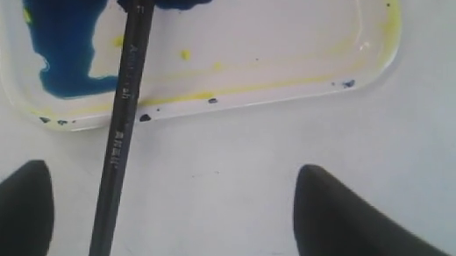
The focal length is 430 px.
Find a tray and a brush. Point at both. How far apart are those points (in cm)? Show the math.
Tray: at (245, 82), depth ≈ 22.8 cm
Brush: at (117, 131), depth ≈ 21.5 cm
Offset across the image ≈ 7.0 cm
Depth offset = 22.8 - 21.5 = 1.3 cm
Total distance = sqrt(offset across the image^2 + depth offset^2) = sqrt(7.0^2 + 1.3^2) = 7.1 cm
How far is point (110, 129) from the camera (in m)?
0.217
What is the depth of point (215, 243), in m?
0.223
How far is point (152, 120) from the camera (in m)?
0.227
